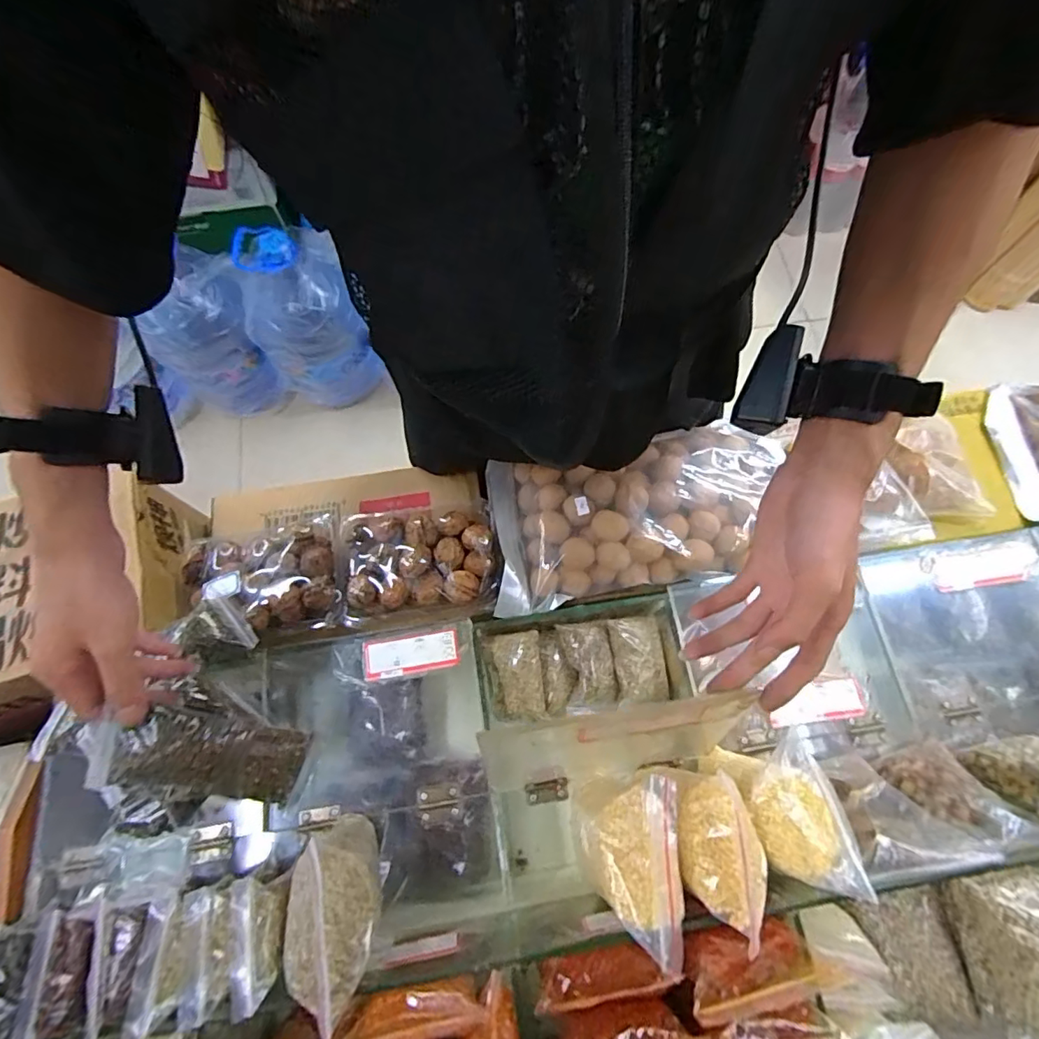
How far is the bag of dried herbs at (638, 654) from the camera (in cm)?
56.6
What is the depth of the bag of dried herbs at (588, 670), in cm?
56.0
